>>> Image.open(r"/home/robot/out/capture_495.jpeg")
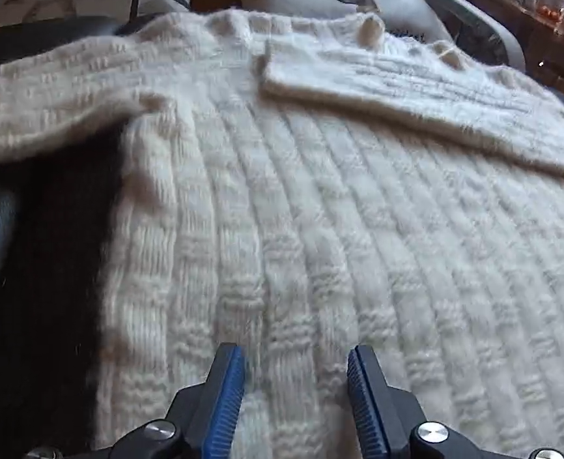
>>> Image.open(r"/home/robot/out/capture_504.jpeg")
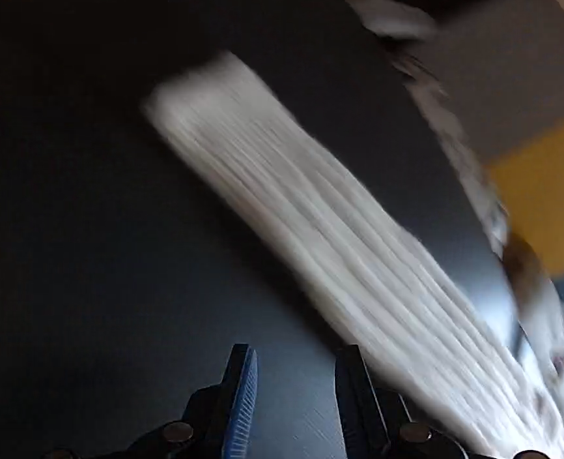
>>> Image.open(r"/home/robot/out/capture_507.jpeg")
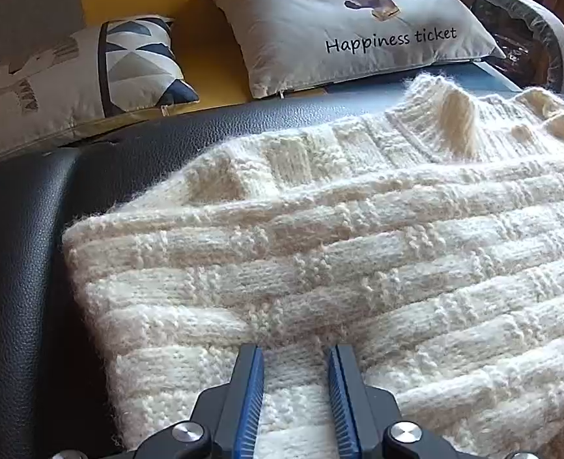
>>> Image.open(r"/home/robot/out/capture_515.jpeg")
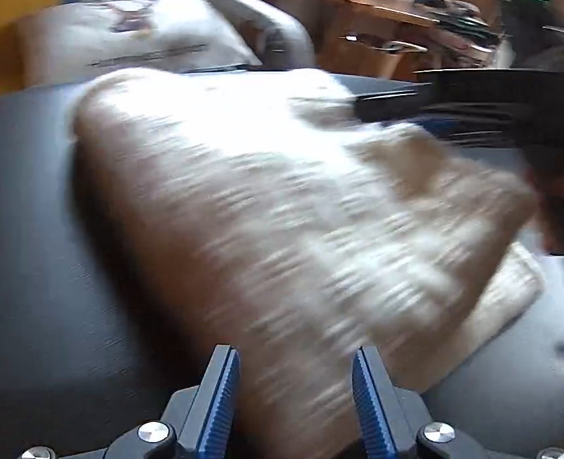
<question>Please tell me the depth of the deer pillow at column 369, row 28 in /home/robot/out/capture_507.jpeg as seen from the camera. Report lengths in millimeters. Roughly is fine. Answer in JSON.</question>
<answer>{"estimate_mm": 625}</answer>
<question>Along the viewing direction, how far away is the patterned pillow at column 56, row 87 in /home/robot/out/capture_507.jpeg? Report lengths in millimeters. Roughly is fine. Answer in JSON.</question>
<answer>{"estimate_mm": 501}</answer>
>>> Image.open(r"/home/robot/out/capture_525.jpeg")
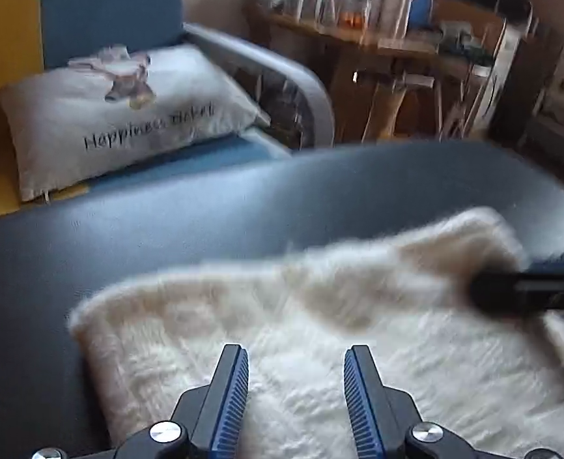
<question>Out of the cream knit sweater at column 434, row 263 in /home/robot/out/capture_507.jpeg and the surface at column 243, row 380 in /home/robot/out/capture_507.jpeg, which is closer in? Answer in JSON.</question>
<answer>{"estimate": "surface at column 243, row 380 in /home/robot/out/capture_507.jpeg"}</answer>
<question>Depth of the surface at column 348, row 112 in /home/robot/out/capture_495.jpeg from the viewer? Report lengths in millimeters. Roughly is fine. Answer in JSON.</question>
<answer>{"estimate_mm": 244}</answer>
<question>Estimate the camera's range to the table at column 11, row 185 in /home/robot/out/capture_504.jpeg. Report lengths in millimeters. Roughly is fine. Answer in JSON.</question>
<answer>{"estimate_mm": 124}</answer>
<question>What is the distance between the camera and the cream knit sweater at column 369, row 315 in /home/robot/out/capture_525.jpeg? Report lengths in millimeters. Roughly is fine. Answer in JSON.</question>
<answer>{"estimate_mm": 171}</answer>
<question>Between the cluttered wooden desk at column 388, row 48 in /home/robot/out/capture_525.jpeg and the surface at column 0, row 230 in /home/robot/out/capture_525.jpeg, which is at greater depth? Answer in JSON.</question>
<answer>{"estimate": "cluttered wooden desk at column 388, row 48 in /home/robot/out/capture_525.jpeg"}</answer>
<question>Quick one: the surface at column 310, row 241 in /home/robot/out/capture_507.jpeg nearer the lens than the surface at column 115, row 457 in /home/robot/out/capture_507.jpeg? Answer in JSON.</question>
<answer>{"estimate": false}</answer>
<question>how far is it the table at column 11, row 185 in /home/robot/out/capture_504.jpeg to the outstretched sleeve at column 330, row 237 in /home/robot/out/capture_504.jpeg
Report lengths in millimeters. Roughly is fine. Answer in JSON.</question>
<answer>{"estimate_mm": 160}</answer>
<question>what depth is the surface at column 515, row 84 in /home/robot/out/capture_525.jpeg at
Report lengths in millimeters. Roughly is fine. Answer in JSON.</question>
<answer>{"estimate_mm": 2288}</answer>
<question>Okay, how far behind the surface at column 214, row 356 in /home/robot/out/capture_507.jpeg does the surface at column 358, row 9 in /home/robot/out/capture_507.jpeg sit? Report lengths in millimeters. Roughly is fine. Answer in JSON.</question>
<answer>{"estimate_mm": 511}</answer>
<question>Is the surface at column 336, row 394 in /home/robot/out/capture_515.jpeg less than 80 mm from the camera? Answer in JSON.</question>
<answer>{"estimate": false}</answer>
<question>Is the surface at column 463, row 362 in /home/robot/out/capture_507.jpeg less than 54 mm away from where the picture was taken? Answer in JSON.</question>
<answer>{"estimate": false}</answer>
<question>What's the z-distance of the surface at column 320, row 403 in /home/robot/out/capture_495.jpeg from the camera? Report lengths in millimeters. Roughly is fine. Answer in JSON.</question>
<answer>{"estimate_mm": 114}</answer>
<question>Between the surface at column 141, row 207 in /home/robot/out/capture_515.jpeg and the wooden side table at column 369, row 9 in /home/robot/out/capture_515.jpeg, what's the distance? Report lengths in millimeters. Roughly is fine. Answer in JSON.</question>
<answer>{"estimate_mm": 1177}</answer>
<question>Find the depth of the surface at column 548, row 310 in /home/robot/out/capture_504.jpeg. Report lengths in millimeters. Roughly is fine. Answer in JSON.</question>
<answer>{"estimate_mm": 843}</answer>
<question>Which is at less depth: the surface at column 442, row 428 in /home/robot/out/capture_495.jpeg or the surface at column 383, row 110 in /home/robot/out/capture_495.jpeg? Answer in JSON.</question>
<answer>{"estimate": "surface at column 442, row 428 in /home/robot/out/capture_495.jpeg"}</answer>
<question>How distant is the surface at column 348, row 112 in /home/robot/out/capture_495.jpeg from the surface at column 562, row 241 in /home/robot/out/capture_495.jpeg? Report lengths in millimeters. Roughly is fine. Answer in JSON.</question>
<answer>{"estimate_mm": 158}</answer>
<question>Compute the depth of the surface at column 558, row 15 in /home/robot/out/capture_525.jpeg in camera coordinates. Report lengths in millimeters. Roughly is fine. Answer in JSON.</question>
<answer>{"estimate_mm": 1979}</answer>
